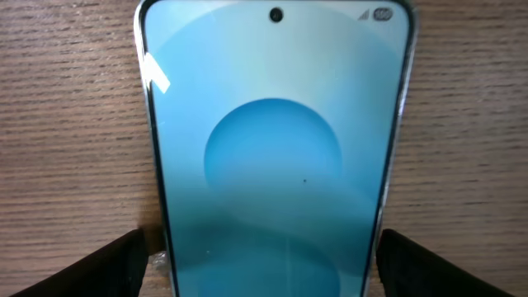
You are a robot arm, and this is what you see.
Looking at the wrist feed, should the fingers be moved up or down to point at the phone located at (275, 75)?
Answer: up
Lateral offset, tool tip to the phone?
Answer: right: 0.4 cm
